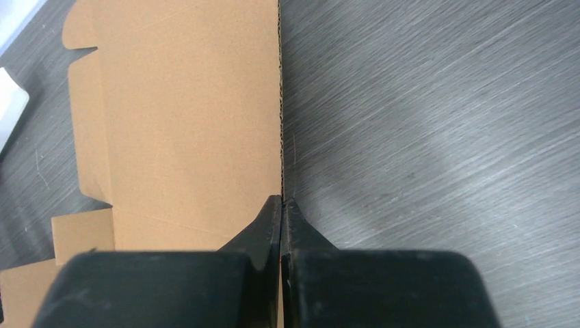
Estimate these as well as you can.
Which object lies further away from the lens, the spot at pixel (385, 63) or the spot at pixel (16, 106)?
spot at pixel (16, 106)

From this vantage point, how far off is the spot at pixel (325, 82), in inches? Just the number.
10.1

How far away from the viewer does the spot at pixel (207, 85) sit, in inches? Just the number.
10.9

Depth of the spot at pixel (85, 155) from the viewer, in inches? Just the number.
13.8

How far away does the spot at pixel (143, 186) sit from the point where this was shot, in inches? Just the number.
12.6

